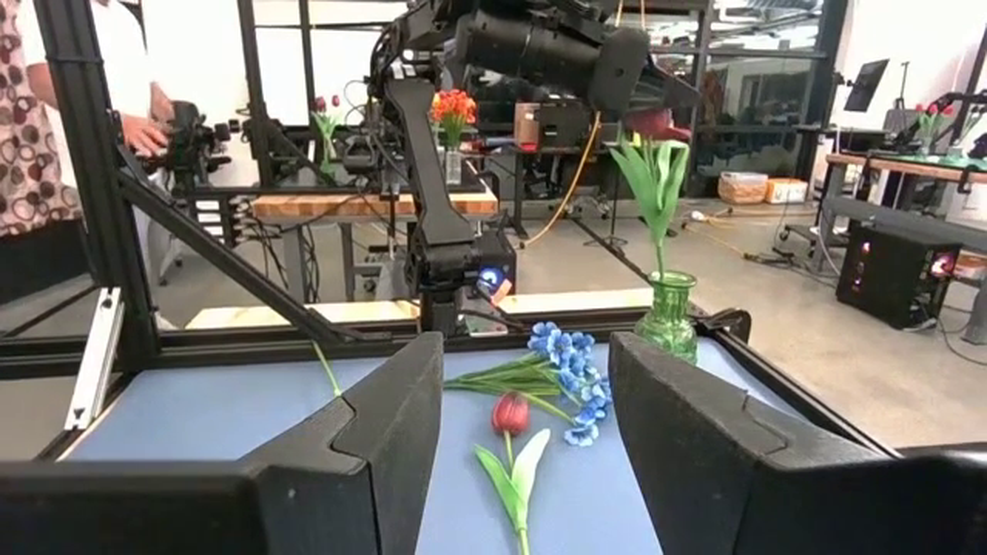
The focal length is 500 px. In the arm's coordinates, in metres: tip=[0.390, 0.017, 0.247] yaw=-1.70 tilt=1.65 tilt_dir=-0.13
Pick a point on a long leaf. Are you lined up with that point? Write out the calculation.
Long leaf: at (515, 507)
Where the gripper would land if lowered straight down: below the image
Error right in the image ≈ 0.013 m
Error up in the image ≈ 0.221 m
Image right, in the arm's axes = (cos(yaw), sin(yaw)) = (cos(-1.70), sin(-1.70)) = (-0.129, -0.992)
Image up, in the arm's axes = (-sin(yaw), cos(yaw)) = (0.992, -0.129)
Move = error right * image right + error up * image up = 0.013 * (-0.129, -0.992) + 0.221 * (0.992, -0.129) = (0.218, -0.041) m
Target = tip + move = (0.390, 0.017) + (0.218, -0.041) = (0.608, -0.024) m
Distance to move = sqrt(0.218^2 + (-0.041)^2) = 0.222 m
Lined up (within 0.02 m)? 0.222 >= 0.02, so no
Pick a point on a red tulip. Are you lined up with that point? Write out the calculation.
Red tulip: at (512, 415)
Where the gripper would land if lowered straight down: below the image
Error right in the image ≈ 0.013 m
Error up in the image ≈ 0.319 m
Image right, in the arm's axes = (cos(yaw), sin(yaw)) = (cos(-1.70), sin(-1.70)) = (-0.129, -0.992)
Image up, in the arm's axes = (-sin(yaw), cos(yaw)) = (0.992, -0.129)
Move = error right * image right + error up * image up = 0.013 * (-0.129, -0.992) + 0.319 * (0.992, -0.129) = (0.315, -0.054) m
Target = tip + move = (0.390, 0.017) + (0.315, -0.054) = (0.705, -0.037) m
Distance to move = sqrt(0.315^2 + (-0.054)^2) = 0.320 m
Lined up (within 0.02 m)? 0.320 >= 0.02, so no
